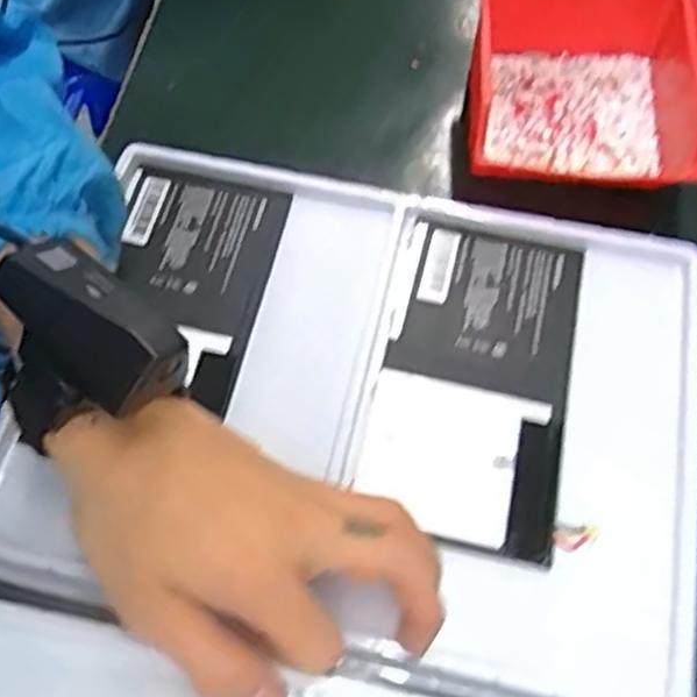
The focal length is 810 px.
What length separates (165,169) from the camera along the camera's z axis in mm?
452

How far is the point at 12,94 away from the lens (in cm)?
33.6

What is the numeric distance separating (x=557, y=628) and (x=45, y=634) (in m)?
0.207

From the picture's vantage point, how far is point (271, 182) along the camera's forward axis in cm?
45.0

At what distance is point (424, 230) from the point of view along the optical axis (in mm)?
437

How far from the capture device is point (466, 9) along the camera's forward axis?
612 millimetres

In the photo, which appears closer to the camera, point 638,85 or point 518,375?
point 518,375

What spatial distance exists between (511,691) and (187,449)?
0.163m

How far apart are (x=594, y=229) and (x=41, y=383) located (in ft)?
0.952

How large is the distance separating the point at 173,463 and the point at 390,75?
0.468 meters

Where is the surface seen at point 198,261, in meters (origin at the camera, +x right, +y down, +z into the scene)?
(-0.080, -0.046, 0.430)

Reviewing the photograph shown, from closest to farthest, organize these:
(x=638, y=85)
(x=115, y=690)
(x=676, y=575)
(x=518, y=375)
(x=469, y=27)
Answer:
1. (x=115, y=690)
2. (x=676, y=575)
3. (x=518, y=375)
4. (x=638, y=85)
5. (x=469, y=27)

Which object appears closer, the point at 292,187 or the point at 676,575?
the point at 676,575

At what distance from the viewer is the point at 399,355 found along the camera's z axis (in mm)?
409

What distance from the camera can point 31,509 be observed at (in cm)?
36.9

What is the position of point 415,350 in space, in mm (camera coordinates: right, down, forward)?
(34, 1, 409)

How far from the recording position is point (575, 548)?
359mm

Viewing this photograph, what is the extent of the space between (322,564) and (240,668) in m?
0.046

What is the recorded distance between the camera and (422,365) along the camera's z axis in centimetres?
40.3

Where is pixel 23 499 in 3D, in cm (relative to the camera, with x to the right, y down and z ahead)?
(-15.0, 7.0, 36.9)

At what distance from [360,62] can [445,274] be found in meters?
0.322

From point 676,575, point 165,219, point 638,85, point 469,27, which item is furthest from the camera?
point 469,27

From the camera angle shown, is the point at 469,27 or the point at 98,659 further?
the point at 469,27
